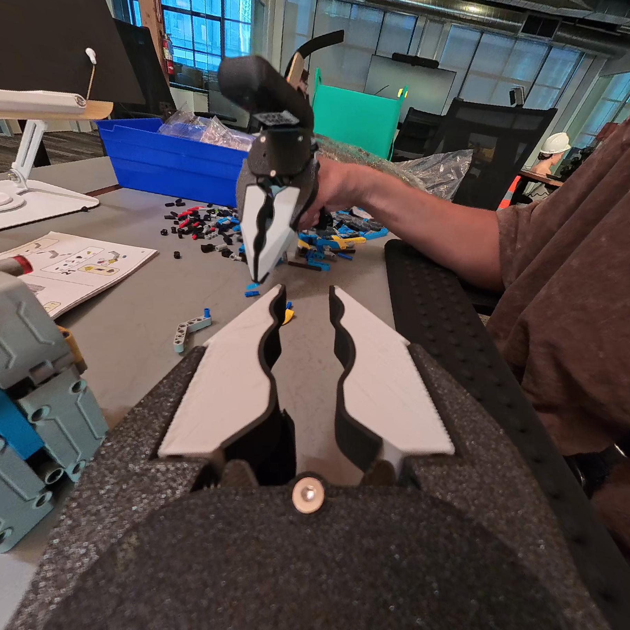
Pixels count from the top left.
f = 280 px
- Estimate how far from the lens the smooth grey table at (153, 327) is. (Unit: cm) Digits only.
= 24.9
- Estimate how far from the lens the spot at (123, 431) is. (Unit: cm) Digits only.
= 6.6
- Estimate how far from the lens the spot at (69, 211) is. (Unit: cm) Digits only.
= 39.8
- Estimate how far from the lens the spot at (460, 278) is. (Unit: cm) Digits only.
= 44.2
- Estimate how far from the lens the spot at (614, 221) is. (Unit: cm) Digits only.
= 22.5
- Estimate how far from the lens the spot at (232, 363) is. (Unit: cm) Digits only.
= 8.6
